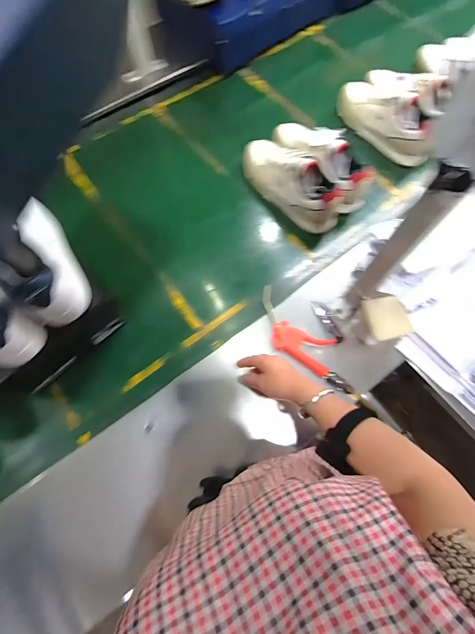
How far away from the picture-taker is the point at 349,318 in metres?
0.628

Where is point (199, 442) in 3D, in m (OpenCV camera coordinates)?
(-0.073, 0.241, 0.594)

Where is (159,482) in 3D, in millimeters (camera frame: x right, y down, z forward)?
(-139, 294, 550)

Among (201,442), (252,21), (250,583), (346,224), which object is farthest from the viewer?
(252,21)

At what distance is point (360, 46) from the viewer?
116.8 cm

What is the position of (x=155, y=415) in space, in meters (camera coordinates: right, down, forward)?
(-0.149, 0.179, 0.566)

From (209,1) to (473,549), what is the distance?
116.7 centimetres

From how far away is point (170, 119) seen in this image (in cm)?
90.4

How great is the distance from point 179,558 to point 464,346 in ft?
2.118

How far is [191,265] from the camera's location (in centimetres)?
75.8

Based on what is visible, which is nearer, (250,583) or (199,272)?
(250,583)

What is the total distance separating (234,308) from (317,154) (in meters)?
0.388

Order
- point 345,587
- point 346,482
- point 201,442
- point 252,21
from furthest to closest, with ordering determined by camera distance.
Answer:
point 252,21
point 201,442
point 346,482
point 345,587

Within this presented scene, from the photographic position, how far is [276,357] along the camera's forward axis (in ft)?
1.582

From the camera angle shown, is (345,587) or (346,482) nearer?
(345,587)

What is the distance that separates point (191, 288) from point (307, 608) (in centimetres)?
63.8

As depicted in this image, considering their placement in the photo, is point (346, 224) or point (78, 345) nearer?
point (78, 345)

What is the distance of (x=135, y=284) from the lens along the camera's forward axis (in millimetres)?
690

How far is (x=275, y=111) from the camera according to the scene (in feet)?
2.900

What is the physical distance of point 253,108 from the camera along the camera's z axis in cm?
90.4

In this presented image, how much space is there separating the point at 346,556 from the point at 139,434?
0.435m

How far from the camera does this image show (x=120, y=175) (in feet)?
2.875

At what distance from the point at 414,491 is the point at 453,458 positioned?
0.641m
